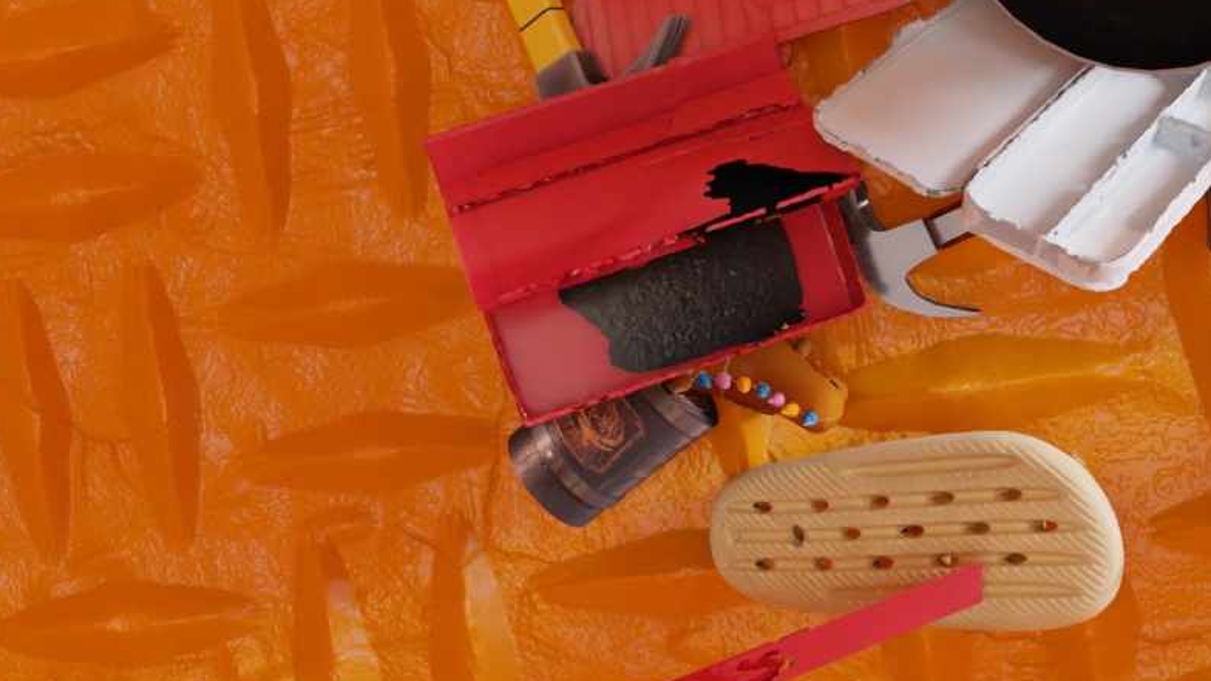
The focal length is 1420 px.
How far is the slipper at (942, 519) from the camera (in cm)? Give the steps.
Edges: (708, 529), (1119, 529)
Physical size parallel to the image plane: about 24.7 cm
Size in pixels = 1119 - 708 = 411 px
Depth = focal length * physical size / size in pixels = 1420 * 24.7 / 411 = 85.3 cm
